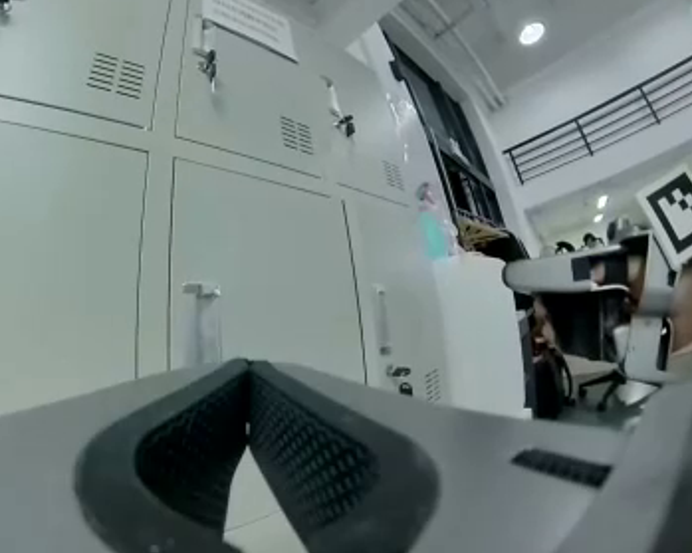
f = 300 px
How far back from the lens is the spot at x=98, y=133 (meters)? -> ~0.213 meters
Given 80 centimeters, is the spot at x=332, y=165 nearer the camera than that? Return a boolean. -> true
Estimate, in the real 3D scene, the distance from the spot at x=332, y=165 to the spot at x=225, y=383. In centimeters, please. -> ~47.7 centimeters
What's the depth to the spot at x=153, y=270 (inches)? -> ~9.9 inches
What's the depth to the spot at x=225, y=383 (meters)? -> ~0.092 meters
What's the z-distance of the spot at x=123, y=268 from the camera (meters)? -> ~0.229 meters
